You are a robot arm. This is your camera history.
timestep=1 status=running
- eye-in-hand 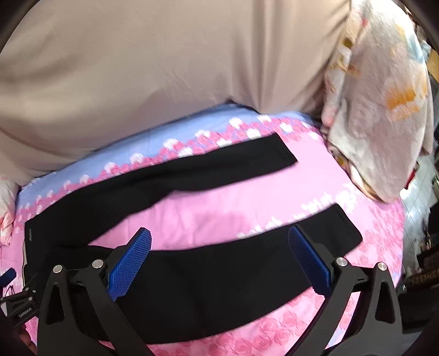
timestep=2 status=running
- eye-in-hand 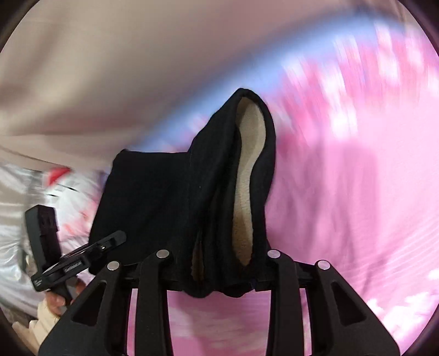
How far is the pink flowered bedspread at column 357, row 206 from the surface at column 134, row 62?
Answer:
~12.9 in
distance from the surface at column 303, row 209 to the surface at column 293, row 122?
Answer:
Close to 4.5 in.
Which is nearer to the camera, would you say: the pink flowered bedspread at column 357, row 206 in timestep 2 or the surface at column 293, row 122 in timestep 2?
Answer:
Pretty sure it's the pink flowered bedspread at column 357, row 206 in timestep 2.
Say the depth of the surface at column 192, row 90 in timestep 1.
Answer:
Roughly 13.6 in.
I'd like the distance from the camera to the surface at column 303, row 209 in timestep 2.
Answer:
6.3 in.
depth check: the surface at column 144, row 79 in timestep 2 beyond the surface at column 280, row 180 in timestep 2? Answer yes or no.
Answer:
Yes
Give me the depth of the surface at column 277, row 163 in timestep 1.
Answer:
Close to 14.6 in.
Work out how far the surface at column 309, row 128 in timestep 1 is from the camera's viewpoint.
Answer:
Roughly 17.9 in from the viewpoint.
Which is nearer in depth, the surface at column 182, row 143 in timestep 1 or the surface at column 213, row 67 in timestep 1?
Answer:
Going with the surface at column 213, row 67 in timestep 1.
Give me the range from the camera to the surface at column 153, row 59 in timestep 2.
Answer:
Approximately 7.4 in.
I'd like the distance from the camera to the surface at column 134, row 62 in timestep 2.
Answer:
7.2 in.
